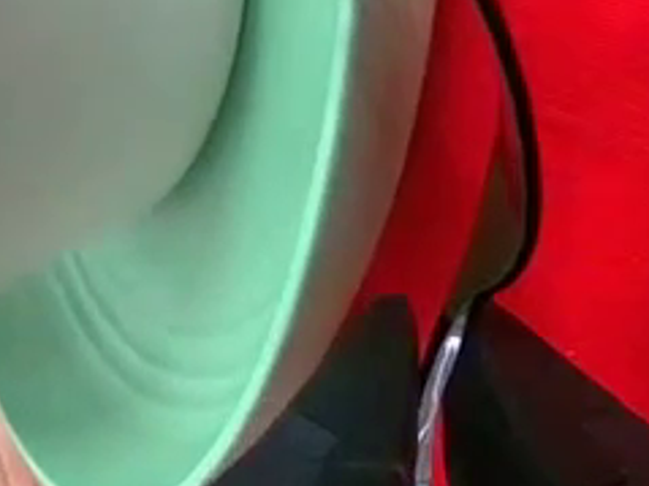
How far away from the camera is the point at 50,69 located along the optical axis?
0.449 ft

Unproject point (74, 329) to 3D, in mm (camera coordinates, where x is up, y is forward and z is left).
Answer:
(-22, 226, 64)

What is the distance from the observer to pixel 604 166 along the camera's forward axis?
0.362ft

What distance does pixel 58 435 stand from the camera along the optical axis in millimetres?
202

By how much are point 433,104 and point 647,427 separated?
0.238ft

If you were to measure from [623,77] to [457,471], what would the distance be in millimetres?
52

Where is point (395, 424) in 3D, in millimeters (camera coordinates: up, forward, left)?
(-14, 71, -6)

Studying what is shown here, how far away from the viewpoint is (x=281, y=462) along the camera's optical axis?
65mm

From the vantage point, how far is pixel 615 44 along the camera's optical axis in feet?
0.349

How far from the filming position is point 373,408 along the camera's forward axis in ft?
0.242

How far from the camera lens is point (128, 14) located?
0.472 feet

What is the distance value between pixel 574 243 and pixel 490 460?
47 mm

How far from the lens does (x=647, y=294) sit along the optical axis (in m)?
0.108

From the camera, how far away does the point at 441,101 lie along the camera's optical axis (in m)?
0.131

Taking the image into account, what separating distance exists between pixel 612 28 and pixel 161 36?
8.0 cm

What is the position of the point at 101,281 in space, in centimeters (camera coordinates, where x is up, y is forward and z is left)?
(-0.9, 22.5, 5.7)
